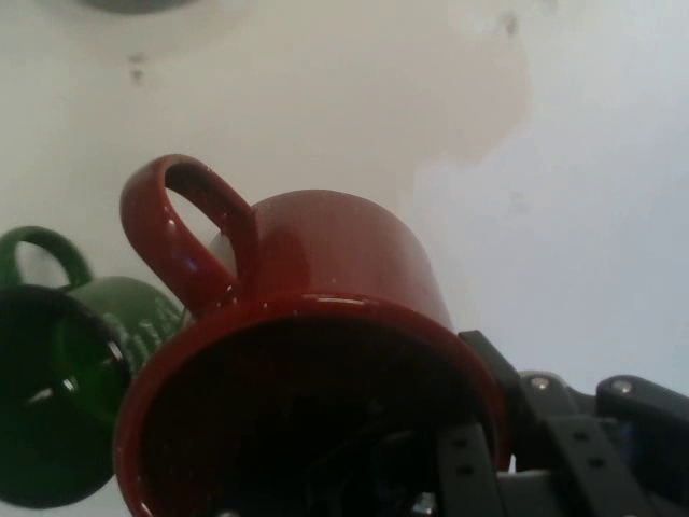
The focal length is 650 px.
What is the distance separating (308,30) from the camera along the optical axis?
30.7 cm

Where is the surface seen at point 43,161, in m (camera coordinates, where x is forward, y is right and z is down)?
(0.333, -0.153, -0.049)

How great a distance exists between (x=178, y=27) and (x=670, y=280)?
0.258 m

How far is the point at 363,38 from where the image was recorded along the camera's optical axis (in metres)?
0.304

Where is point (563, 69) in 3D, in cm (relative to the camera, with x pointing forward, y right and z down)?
(29.4, 9.8, -8.4)

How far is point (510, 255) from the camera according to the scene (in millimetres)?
306

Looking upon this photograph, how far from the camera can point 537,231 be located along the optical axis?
303 mm

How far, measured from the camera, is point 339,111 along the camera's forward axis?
30.9cm

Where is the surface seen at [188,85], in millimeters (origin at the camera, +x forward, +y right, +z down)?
(318, -76, -84)

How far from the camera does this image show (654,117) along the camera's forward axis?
0.291 metres

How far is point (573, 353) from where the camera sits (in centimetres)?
30.8

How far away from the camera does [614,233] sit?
0.299 metres

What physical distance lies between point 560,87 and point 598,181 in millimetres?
46

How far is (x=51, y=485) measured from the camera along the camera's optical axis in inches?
11.56

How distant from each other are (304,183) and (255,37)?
7.2 cm

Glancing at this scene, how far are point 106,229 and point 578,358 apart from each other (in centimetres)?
24.0

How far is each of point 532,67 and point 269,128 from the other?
12.4 centimetres

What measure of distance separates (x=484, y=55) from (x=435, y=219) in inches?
3.04
